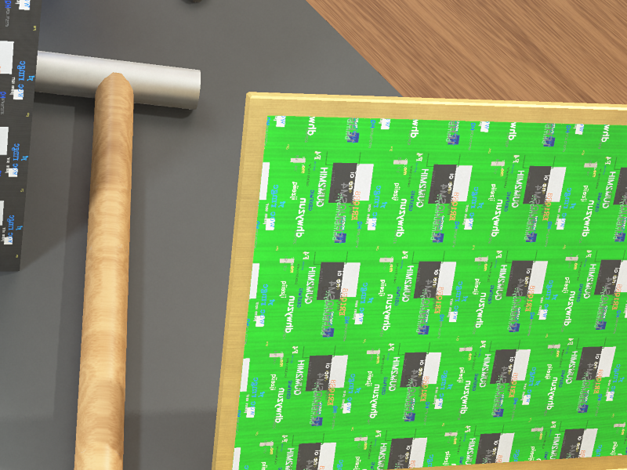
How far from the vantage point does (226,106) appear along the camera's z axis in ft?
2.77

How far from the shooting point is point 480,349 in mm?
656

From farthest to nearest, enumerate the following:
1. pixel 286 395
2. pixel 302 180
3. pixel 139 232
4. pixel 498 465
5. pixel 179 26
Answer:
pixel 179 26
pixel 139 232
pixel 498 465
pixel 286 395
pixel 302 180

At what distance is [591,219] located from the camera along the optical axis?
644mm

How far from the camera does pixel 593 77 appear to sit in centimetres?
202.3

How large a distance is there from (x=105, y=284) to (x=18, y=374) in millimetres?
69

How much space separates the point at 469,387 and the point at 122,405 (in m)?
0.19

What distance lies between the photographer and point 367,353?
2.093ft

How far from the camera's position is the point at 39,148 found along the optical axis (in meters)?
0.78

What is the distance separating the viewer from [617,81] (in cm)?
203.0

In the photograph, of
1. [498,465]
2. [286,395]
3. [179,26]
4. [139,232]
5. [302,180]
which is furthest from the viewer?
[179,26]

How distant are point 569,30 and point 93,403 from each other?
159.8 cm

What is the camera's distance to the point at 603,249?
654mm

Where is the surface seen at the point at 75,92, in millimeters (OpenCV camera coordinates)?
(-155, -93, 802)

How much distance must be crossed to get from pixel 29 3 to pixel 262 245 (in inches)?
6.18

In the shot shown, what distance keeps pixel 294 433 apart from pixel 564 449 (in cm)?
16.3

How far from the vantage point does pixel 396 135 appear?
0.59 meters

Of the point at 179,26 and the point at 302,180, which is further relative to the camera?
the point at 179,26

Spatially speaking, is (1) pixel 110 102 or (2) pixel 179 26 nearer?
(1) pixel 110 102

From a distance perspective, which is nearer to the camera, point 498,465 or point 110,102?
point 498,465

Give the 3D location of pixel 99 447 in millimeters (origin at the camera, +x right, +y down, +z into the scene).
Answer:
(-110, 110, 633)

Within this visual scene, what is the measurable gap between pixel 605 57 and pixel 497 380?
1.50 meters

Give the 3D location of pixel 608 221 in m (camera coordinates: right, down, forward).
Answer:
(0.156, -0.007, 0.647)
